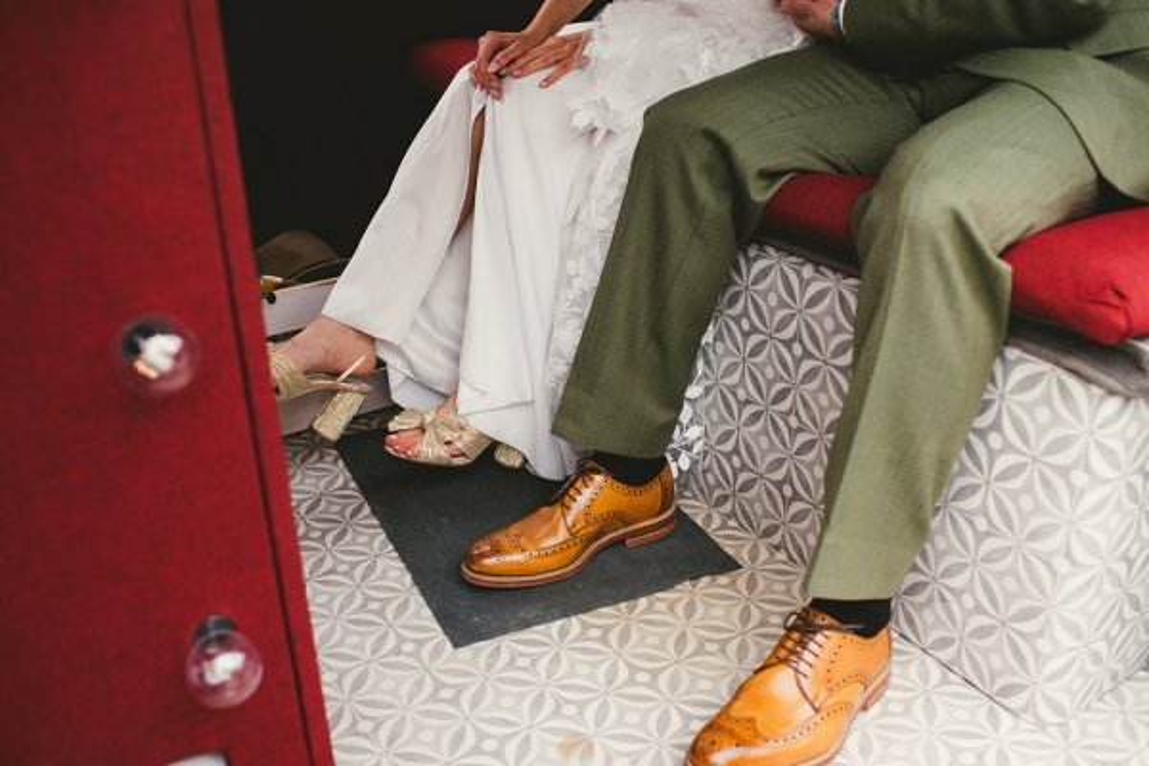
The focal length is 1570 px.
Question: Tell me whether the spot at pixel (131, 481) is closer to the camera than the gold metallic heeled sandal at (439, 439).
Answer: yes

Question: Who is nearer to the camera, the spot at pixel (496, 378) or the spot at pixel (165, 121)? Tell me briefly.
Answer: The spot at pixel (165, 121), I think.

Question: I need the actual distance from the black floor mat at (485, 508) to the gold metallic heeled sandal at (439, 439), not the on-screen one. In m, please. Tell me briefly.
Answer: ~0.12 m

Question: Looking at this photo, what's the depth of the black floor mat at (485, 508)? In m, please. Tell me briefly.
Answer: Somewhere near 2.29 m.

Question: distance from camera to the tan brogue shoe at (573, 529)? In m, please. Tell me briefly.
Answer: Around 2.14 m.

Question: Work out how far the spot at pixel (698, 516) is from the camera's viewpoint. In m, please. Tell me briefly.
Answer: Roughly 2.28 m.

